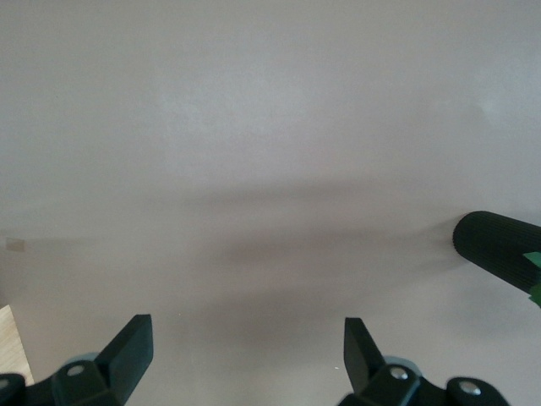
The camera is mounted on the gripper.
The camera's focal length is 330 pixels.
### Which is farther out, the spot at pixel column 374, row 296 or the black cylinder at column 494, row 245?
The spot at pixel column 374, row 296.

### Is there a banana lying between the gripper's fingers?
No, there is only bare pale surface between them.

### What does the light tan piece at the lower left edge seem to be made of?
It seems to be made of wood.

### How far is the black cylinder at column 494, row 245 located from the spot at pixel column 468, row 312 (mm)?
201 mm.

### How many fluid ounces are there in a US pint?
There are 16 US fluid ounces in a US pint.

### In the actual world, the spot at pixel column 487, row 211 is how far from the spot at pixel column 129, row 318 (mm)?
685 mm.

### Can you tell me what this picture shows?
Two black gripper fingers reach in over a plain, pale, slightly shiny surface, with a dark rounded object with green patches at the right and a bit of light wood-coloured material at the lower left.

